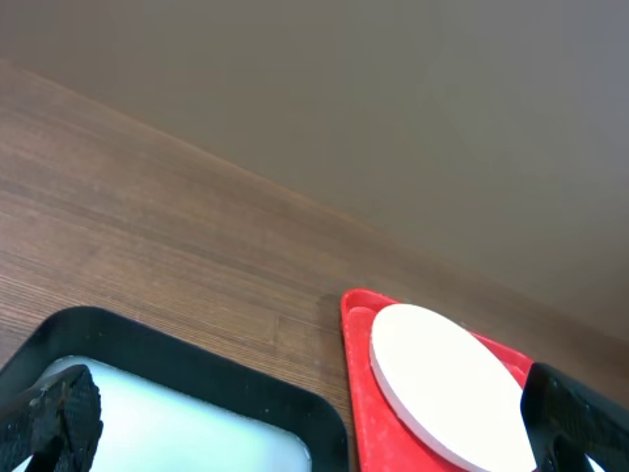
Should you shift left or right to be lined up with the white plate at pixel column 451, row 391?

Right.

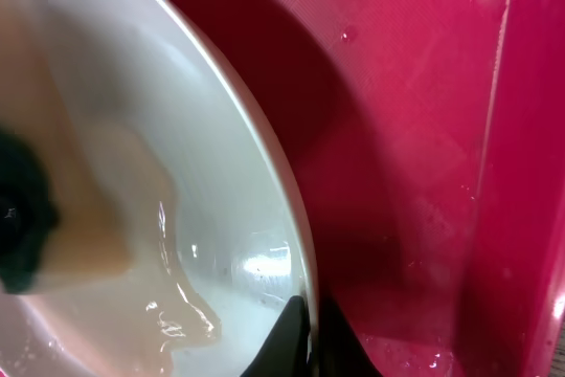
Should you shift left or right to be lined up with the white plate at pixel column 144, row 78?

Left.

